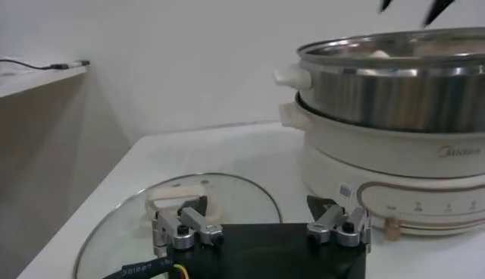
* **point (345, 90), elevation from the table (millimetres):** 184
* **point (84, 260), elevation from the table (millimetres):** 0
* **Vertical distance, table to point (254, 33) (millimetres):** 235
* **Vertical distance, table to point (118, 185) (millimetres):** 0
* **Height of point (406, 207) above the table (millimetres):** 51
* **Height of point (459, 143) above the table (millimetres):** 135
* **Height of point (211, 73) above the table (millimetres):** 153
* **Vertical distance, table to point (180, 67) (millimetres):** 176
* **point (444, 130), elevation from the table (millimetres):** 151
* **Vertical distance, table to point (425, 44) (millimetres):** 193
